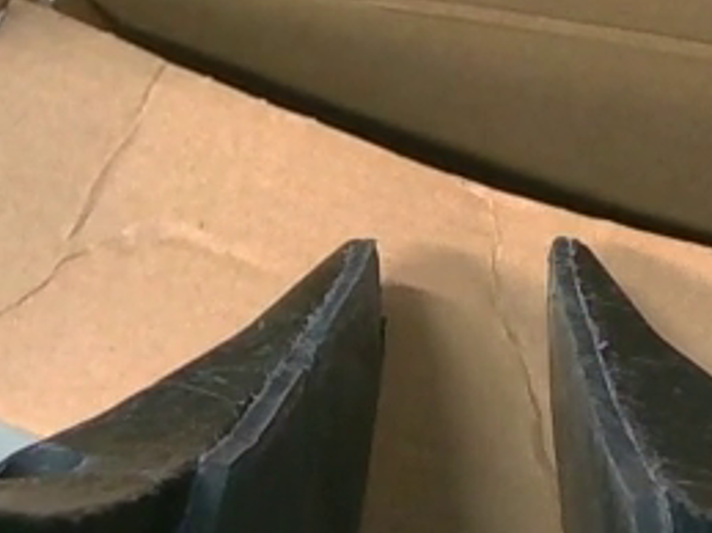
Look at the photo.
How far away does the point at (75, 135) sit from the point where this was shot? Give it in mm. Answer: It's roughly 168 millimetres from the lens.
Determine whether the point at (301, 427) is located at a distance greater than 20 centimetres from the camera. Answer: no
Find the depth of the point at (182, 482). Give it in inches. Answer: It's about 2.9 inches away.
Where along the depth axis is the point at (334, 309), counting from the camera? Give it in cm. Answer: Looks like 12.0 centimetres.
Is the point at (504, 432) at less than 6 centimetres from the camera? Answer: no
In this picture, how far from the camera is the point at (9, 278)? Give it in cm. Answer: It's about 16.2 centimetres away.
